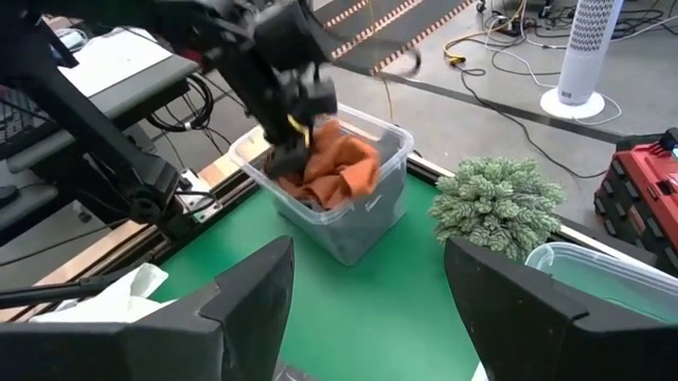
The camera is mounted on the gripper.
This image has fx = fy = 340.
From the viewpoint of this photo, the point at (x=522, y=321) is 2.9 inches away.
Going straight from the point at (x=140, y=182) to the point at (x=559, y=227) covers 22.7 inches.
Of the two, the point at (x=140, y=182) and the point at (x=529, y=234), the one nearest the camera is the point at (x=529, y=234).
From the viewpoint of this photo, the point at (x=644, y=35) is 84.8 inches away.
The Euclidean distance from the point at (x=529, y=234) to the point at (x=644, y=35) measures 104.9 inches.
